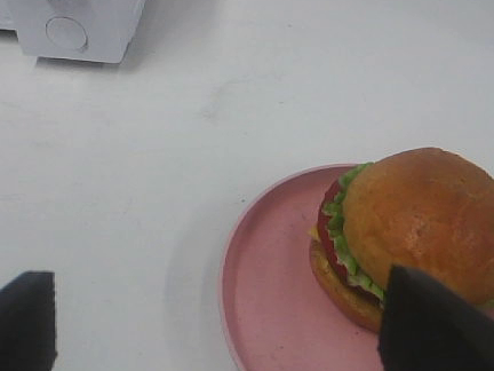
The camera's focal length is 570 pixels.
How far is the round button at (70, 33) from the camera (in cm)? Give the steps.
True span ~ 3.5 cm
Endpoints: (47, 33), (86, 33)
Apparent span = 86 - 47 = 39 px
Distance from the camera = focal length * true span / apparent span = 570 * 3.5 / 39 = 51.2 cm
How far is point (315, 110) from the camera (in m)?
0.51
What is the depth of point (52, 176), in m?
0.45
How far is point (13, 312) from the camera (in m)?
0.10
